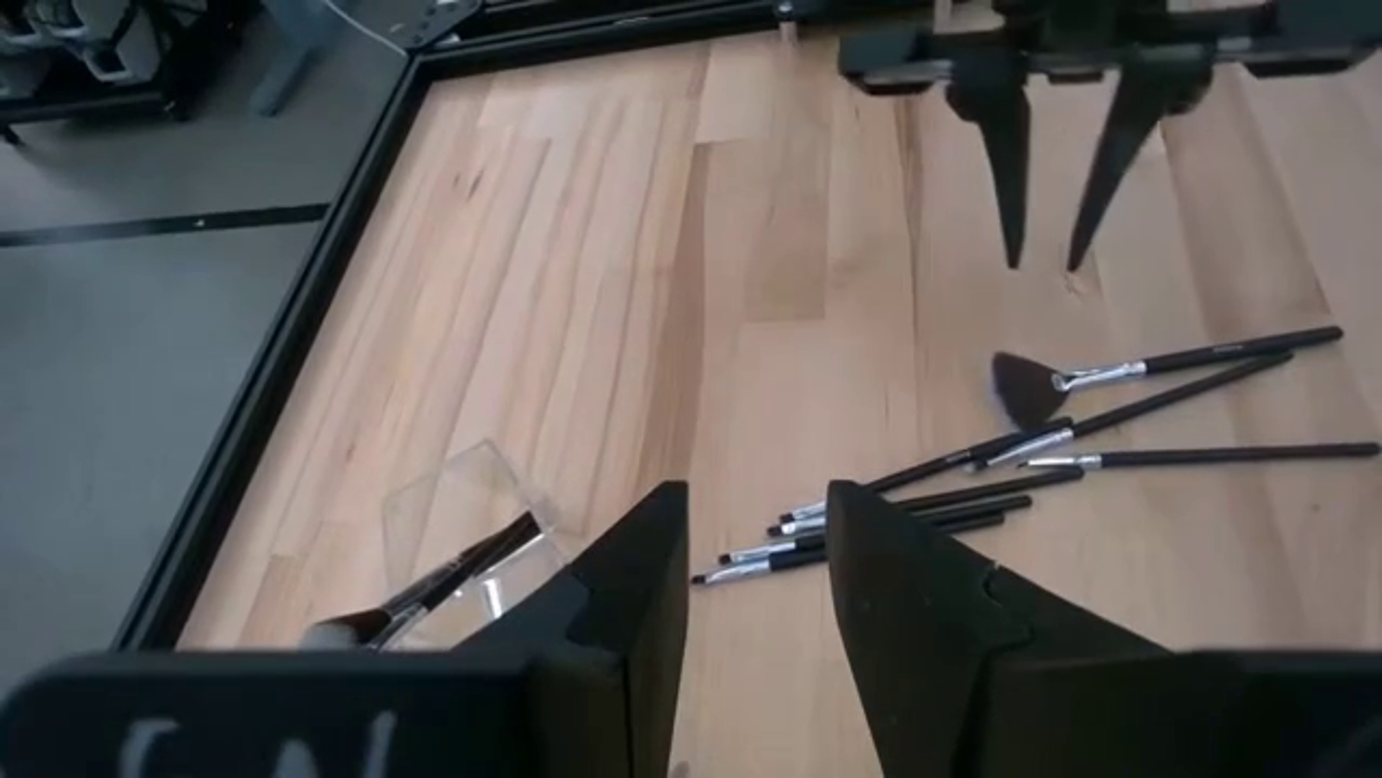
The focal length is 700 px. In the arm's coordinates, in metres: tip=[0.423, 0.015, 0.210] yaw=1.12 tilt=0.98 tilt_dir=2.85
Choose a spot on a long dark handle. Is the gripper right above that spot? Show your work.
Long dark handle: pixel (1225, 353)
Going straight down, the gripper lands at: (848, 743)
Gap right in the image ≈ 0.191 m
Gap up in the image ≈ 0.152 m
Image right, in the arm's axes = (cos(yaw), sin(yaw)) = (cos(1.12), sin(1.12)) = (0.436, 0.900)
Image up, in the arm's axes = (-sin(yaw), cos(yaw)) = (-0.900, 0.436)
Move = gap right × image right + gap up × image up = 0.191 × (0.436, 0.900) + 0.152 × (-0.900, 0.436) = (-0.054, 0.238) m
Goal = tip + move = (0.423, 0.015) + (-0.054, 0.238) = (0.369, 0.253) m
Distance to move = √((-0.054)² + 0.238²) = 0.244 m
Lined up (within 0.02 m)? 0.244 ≥ 0.02, so no
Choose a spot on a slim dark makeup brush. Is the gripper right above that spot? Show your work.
Slim dark makeup brush: pixel (1033, 387)
Going straight down, the gripper lands at: (848, 743)
Gap right in the image ≈ 0.106 m
Gap up in the image ≈ 0.148 m
Image right, in the arm's axes = (cos(yaw), sin(yaw)) = (cos(1.12), sin(1.12)) = (0.436, 0.900)
Image up, in the arm's axes = (-sin(yaw), cos(yaw)) = (-0.900, 0.436)
Move = gap right × image right + gap up × image up = 0.106 × (0.436, 0.900) + 0.148 × (-0.900, 0.436) = (-0.087, 0.160) m
Goal = tip + move = (0.423, 0.015) + (-0.087, 0.160) = (0.336, 0.175) m
Distance to move = √((-0.087)² + 0.160²) = 0.182 m
Lined up (within 0.02 m)? 0.182 ≥ 0.02, so no
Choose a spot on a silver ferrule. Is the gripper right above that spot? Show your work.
Silver ferrule: pixel (1076, 379)
Going straight down, the gripper lands at: (848, 743)
Gap right in the image ≈ 0.126 m
Gap up in the image ≈ 0.149 m
Image right, in the arm's axes = (cos(yaw), sin(yaw)) = (cos(1.12), sin(1.12)) = (0.436, 0.900)
Image up, in the arm's axes = (-sin(yaw), cos(yaw)) = (-0.900, 0.436)
Move = gap right × image right + gap up × image up = 0.126 × (0.436, 0.900) + 0.149 × (-0.900, 0.436) = (-0.079, 0.178) m
Goal = tip + move = (0.423, 0.015) + (-0.079, 0.178) = (0.344, 0.193) m
Distance to move = √((-0.079)² + 0.178²) = 0.195 m
Lined up (within 0.02 m)? 0.195 ≥ 0.02, so no
